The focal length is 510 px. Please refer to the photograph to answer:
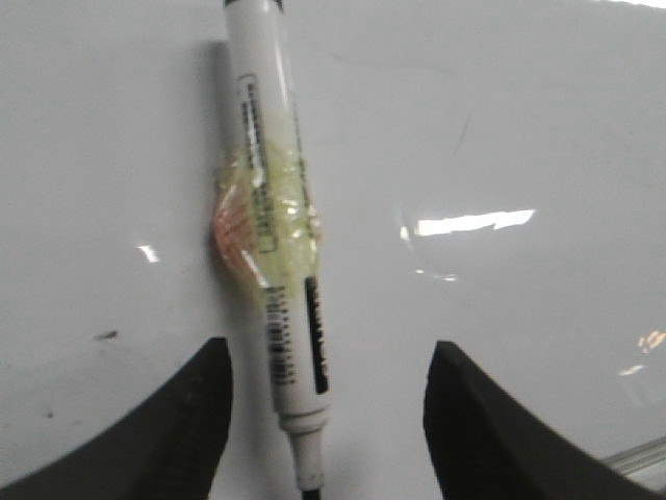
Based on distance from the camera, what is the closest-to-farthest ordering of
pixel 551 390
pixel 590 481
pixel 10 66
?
pixel 590 481, pixel 10 66, pixel 551 390

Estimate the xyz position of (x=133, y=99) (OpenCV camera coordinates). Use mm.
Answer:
(-54, -35, 138)

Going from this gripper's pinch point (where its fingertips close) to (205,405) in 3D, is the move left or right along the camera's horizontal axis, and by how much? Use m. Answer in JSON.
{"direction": "left", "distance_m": 0.021}

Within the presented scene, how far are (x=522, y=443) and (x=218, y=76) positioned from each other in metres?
0.121

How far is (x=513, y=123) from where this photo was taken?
0.628ft

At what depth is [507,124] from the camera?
19.0 cm

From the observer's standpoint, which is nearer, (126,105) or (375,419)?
(126,105)

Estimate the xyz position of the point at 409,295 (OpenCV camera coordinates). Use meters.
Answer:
(0.025, 0.022, 0.169)

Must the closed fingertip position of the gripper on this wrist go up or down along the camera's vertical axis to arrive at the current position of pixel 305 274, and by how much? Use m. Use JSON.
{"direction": "up", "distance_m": 0.022}

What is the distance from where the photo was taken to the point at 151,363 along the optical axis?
136 millimetres

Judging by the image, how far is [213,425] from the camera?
94 millimetres

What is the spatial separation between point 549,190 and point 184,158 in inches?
5.33

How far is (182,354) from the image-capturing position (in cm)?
13.9

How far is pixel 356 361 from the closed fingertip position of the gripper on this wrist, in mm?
45

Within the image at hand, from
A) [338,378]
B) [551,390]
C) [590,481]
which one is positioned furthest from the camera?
[551,390]

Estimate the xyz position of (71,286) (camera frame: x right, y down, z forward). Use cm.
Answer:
(-6.5, 1.4, 12.9)

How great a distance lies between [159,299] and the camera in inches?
5.41

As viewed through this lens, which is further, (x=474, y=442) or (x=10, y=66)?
(x=10, y=66)

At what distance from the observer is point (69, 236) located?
130 mm

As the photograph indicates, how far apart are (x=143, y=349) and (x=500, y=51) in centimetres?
15.8

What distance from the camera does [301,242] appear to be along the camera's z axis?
12.8 centimetres

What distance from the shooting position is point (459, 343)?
0.578 ft

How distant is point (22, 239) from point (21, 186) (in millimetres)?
13

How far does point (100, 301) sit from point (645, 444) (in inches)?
8.41

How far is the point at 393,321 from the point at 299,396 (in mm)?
52

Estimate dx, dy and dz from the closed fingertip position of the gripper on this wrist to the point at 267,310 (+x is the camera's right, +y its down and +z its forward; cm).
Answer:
(-1.6, -1.3, 1.0)

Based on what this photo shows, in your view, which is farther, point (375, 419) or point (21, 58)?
point (375, 419)
